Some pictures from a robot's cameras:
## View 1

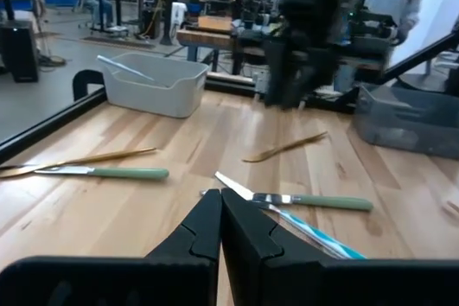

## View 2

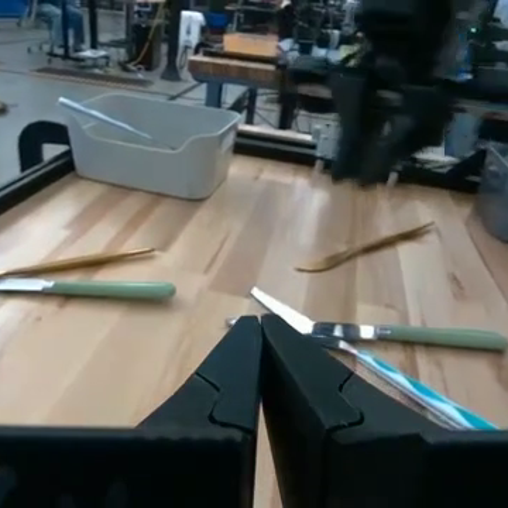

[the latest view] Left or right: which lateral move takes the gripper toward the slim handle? left
